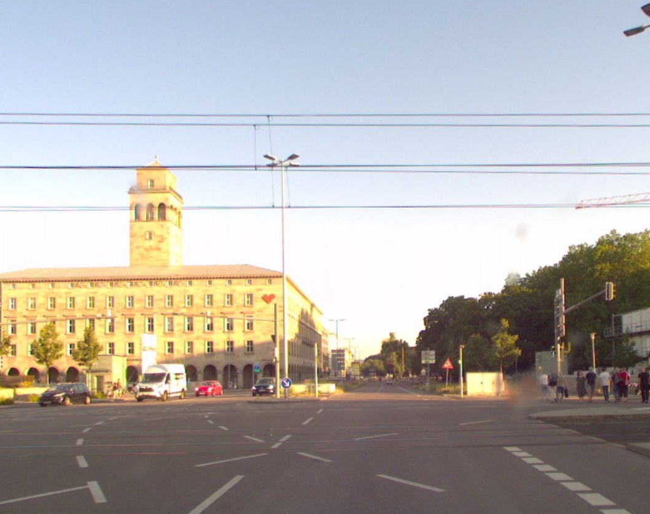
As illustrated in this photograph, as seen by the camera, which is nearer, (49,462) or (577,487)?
(577,487)

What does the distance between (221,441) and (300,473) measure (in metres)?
4.99

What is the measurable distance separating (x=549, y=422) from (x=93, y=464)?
11.5 m

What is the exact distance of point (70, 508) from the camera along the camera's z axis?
658 cm

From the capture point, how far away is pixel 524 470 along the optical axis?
26.0 feet

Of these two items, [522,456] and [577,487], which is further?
[522,456]

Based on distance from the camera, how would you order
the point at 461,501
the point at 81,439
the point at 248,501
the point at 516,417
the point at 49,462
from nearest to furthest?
the point at 461,501 → the point at 248,501 → the point at 49,462 → the point at 81,439 → the point at 516,417

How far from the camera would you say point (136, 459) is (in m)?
10.3

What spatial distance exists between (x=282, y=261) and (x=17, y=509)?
98.3 ft

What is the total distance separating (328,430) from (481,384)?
3152cm

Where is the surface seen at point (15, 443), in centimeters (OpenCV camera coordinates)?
(-710, 428, 1400)

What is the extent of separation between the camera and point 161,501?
22.3 ft

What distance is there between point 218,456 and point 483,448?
4862 millimetres

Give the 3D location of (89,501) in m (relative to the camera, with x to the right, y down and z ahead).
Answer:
(-2.73, 2.83, 6.90)

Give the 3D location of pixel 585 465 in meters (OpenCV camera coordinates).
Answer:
(3.84, 2.99, 8.15)

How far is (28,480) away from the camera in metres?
8.52

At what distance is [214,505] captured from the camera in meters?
6.41

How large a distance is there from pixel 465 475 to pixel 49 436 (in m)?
11.8

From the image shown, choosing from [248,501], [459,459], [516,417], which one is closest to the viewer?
[248,501]

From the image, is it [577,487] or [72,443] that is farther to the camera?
[72,443]

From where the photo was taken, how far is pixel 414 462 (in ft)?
29.5

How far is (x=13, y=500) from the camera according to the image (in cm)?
709

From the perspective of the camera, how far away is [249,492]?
7.06 m
